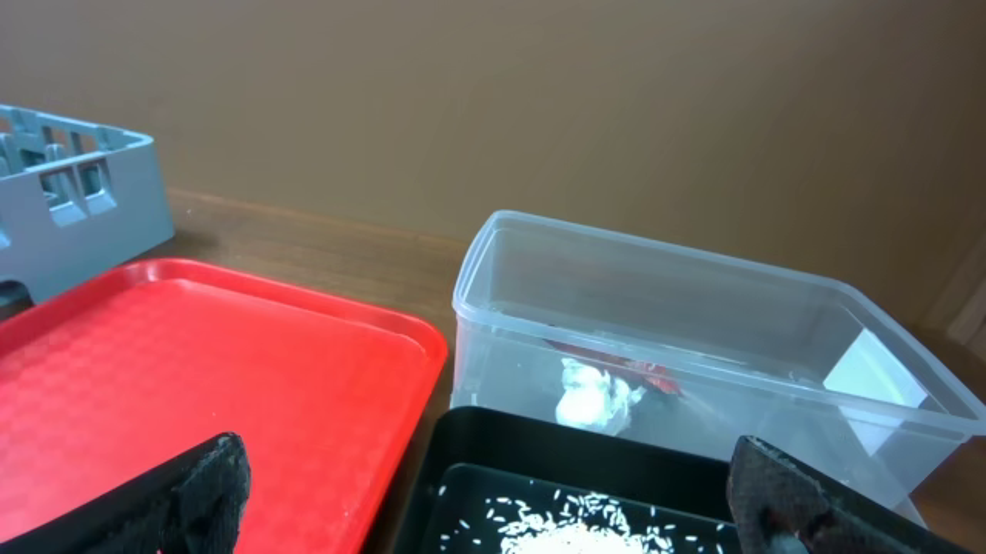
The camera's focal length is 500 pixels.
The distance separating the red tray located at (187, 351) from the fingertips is 35.7 cm.
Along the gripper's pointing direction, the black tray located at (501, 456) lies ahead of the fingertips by 16.9 cm.
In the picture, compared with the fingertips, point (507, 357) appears higher.
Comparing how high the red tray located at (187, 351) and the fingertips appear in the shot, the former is higher.
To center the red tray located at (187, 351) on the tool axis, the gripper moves 22.7 cm to the left and 13.4 cm down.
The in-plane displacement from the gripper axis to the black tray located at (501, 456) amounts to 0.7 cm to the right and 16.4 cm down.
